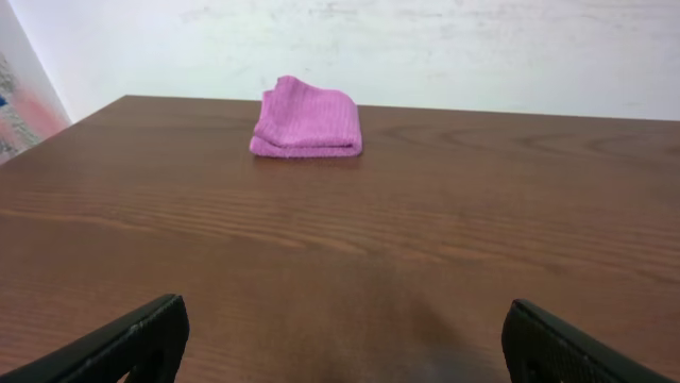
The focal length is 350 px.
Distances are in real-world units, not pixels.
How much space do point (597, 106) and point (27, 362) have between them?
792 millimetres

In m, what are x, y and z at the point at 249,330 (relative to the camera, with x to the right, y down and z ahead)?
(-0.072, 0.107, 0.266)

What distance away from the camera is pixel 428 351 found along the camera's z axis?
0.249 m

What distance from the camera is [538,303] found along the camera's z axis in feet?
0.916

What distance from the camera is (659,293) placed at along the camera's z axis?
0.285m

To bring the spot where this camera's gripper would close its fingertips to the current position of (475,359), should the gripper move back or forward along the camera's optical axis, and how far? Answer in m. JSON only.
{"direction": "forward", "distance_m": 0.148}

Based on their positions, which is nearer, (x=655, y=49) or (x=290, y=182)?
(x=290, y=182)

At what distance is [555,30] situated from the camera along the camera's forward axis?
537 millimetres

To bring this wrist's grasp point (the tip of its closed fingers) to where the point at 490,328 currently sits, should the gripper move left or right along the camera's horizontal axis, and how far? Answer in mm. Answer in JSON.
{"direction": "right", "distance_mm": 114}

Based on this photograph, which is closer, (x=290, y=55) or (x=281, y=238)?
(x=281, y=238)

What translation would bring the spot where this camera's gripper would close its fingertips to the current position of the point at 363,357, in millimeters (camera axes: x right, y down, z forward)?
(16, 85, 151)

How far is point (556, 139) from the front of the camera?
50.3 centimetres

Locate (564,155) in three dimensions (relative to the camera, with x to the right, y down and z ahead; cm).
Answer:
(30.3, -4.9, 46.6)

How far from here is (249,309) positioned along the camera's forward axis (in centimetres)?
28.1

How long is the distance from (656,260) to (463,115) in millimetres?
339

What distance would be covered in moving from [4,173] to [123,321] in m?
0.560

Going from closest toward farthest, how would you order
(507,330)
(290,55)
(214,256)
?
(507,330), (214,256), (290,55)

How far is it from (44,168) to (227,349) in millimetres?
417

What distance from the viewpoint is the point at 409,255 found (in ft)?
1.067

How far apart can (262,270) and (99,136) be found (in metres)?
0.422

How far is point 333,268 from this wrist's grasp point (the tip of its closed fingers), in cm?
22.1

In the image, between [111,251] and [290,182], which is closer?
[111,251]

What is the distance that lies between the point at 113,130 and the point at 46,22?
33.6 centimetres

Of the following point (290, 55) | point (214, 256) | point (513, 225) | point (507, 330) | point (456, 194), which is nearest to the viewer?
point (507, 330)

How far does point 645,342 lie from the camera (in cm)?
25.1

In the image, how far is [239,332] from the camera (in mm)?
264

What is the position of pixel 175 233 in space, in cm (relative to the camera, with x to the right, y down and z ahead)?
(-17.3, 4.3, 35.6)
